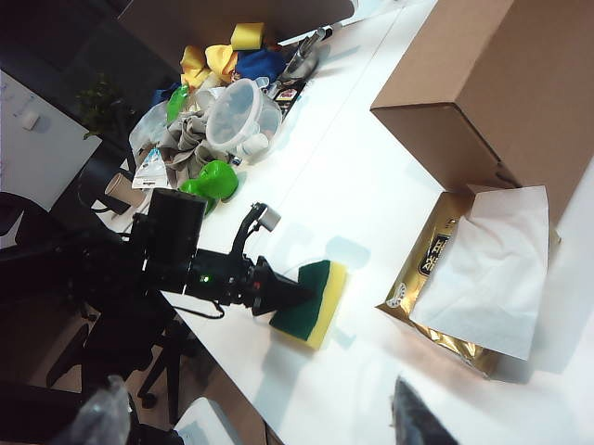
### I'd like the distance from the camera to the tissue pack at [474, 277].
13.2in or so.

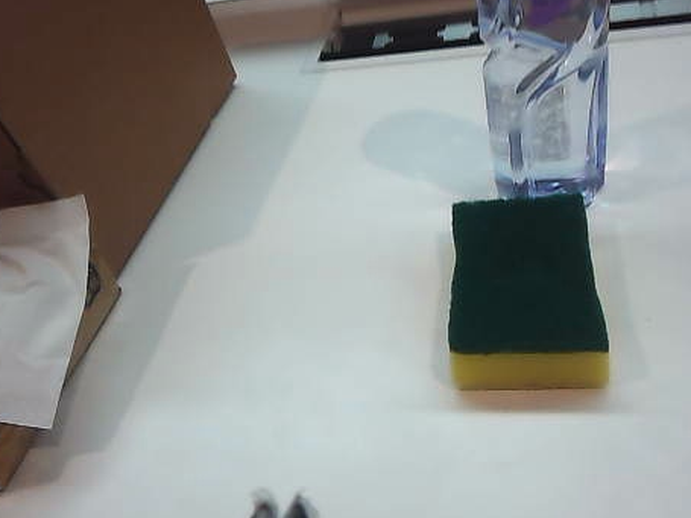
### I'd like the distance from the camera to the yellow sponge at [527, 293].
12.9in or so.

